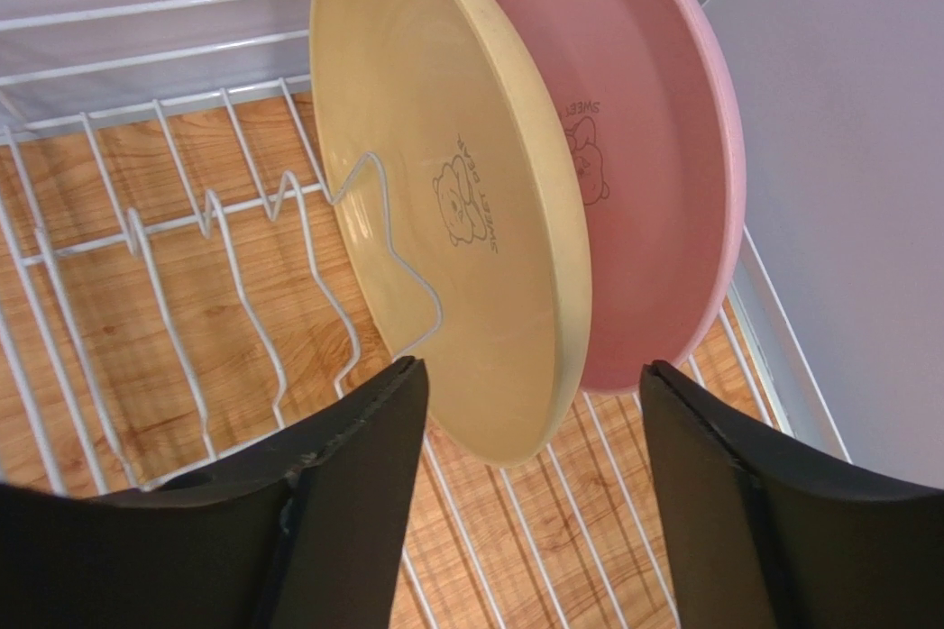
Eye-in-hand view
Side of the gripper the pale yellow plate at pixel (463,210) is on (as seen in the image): left
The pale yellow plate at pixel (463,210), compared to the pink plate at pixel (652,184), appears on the left side in the image.
